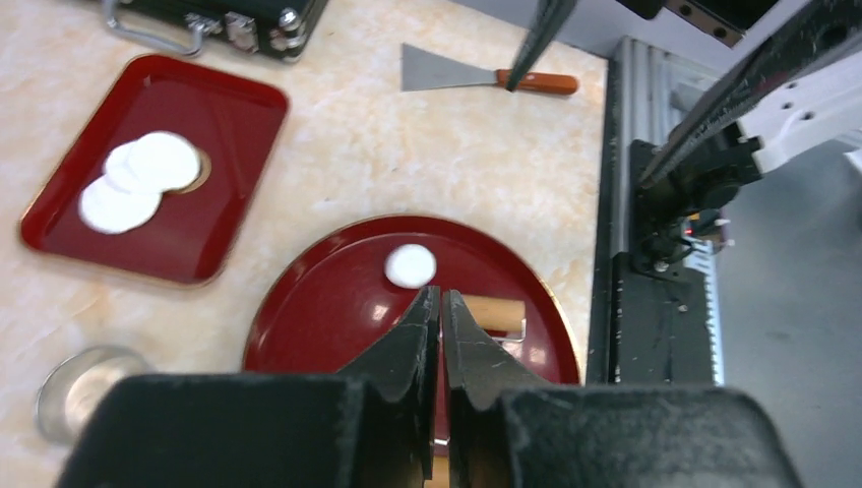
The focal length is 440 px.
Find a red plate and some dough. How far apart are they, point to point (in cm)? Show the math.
Red plate: pixel (184, 99), depth ≈ 46.4 cm
Dough: pixel (411, 263), depth ≈ 42.5 cm
Difference across the image ≈ 30.0 cm
Depth difference = 46.4 − 42.5 = 3.9 cm
Straight-line distance = √(difference across the image² + depth difference²) = √(30.0² + 3.9²) = 30.3 cm
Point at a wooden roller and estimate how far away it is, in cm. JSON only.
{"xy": [498, 314], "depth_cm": 40.9}
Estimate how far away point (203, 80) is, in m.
0.47
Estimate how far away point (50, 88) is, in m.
0.43
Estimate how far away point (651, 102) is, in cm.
64.1
